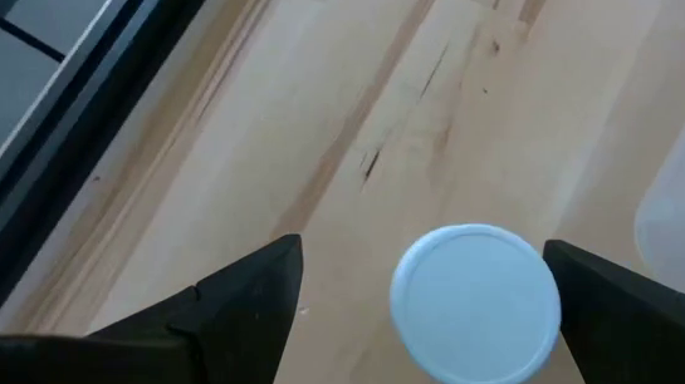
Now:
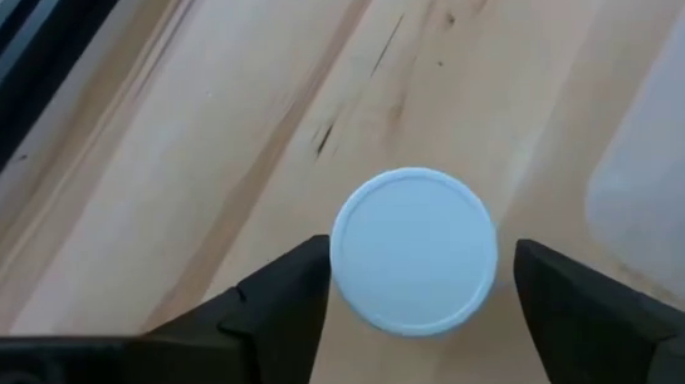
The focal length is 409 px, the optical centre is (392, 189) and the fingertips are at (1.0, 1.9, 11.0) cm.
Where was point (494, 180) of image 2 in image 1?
[538, 208]
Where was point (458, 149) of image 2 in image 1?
[502, 177]
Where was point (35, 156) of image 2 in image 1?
[108, 177]
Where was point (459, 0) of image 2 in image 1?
[503, 29]
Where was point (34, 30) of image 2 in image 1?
[122, 50]
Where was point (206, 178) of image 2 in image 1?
[260, 200]
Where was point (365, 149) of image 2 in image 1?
[411, 175]
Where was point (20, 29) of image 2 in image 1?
[111, 48]
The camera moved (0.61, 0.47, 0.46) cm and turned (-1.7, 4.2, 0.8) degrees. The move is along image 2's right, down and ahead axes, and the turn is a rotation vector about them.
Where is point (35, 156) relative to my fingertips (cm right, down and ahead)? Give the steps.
Same point in image 1: (108, 177)
Lens distortion: small
With the camera's turn undone = (108, 177) rotated by (1.7, -4.2, -0.8) degrees = (60, 168)
Disparity in x = 60 - 35 = 25 px
Pixels from centre = 60 - 392 = -332 px
Depth = (focal length * move right - pixels from centre * move ahead) / disparity = (409 * 0.61 - (-332) * 0.46) / 25 = (249.49 - (-152.72)) / 25 = 402.21 / 25 = 16.1 cm
Right of the camera ~ -14.3 cm
Down from the camera ~ -1.3 cm
From the fingertips = (right, down, depth) - fingertips = (-14.3, -1.3, 16.1) - (1.0, 1.9, 11.0) = (-15.3, -3.2, 5.1) cm
Would closing now pinch that exact spot? no
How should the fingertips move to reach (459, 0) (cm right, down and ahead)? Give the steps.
Same point in image 1: (503, 29)
Lens distortion: small
With the camera's turn undone = (503, 29) rotated by (1.7, -4.2, -0.8) degrees = (470, 16)
Disparity in y = 16 - 0 = 16 px
Pixels from centre = 16 - 189 = -173 px
Depth = (focal length * move down - pixels from centre * move ahead) / disparity = (409 * 0.47 - (-173) * 0.46) / 16 = (192.23 - (-79.58)) / 16 = 271.81 / 16 = 17.0 cm
Right of the camera = (x - centre x) * depth / focal length = (459 - 392) * 17.0 / 409 = 2.8 cm
Down from the camera = (y - centre y) * depth / focal length = (0 - 189) * 17.0 / 409 = -7.9 cm
From the fingertips = (right, down, depth) - fingertips = (2.8, -7.9, 17.0) - (1.0, 1.9, 11.0) = (1.8, -9.8, 6.0) cm
Would closing now pinch that exact spot? no
